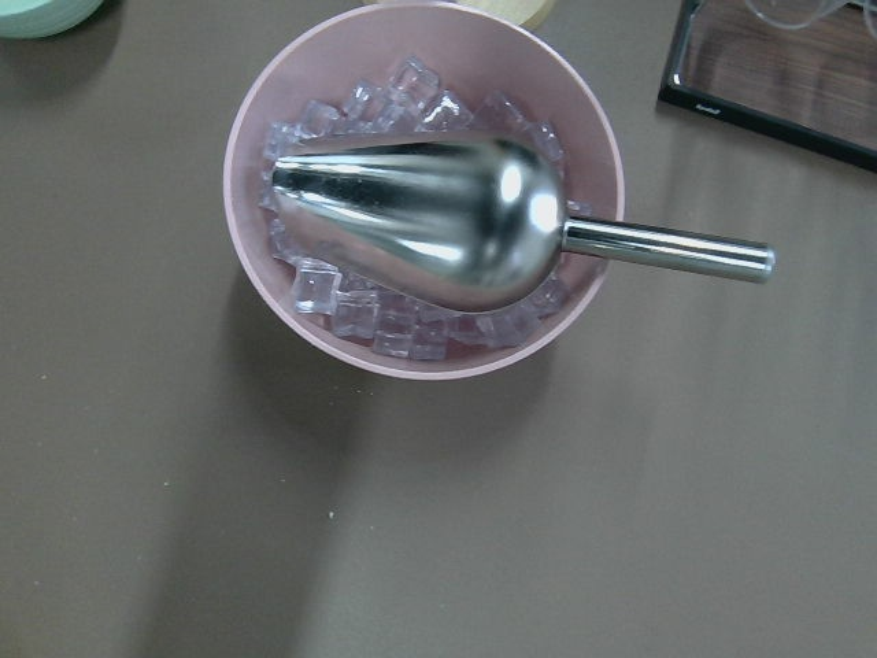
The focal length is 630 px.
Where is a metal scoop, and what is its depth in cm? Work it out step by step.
Location: (455, 220)
Edges: (523, 145), (523, 296)
Apparent span = 296 - 145 = 151 px
True span ≈ 7.3 cm
Distance from the camera = focal length × true span / apparent span = 630 × 7.3 / 151 = 30.5 cm
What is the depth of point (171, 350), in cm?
38.2
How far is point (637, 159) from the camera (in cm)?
42.9
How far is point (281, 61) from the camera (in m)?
0.317
